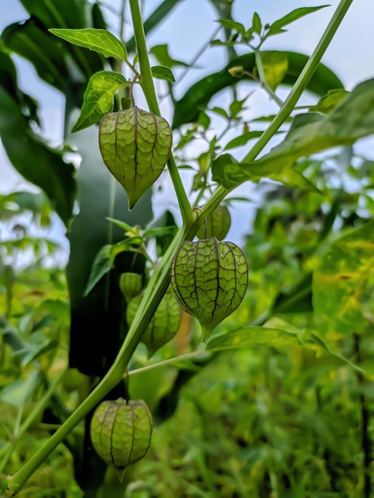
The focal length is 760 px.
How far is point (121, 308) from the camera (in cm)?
38.9
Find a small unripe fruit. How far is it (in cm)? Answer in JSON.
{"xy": [209, 280], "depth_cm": 26.9}
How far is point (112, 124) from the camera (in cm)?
27.3
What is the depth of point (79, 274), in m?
0.381
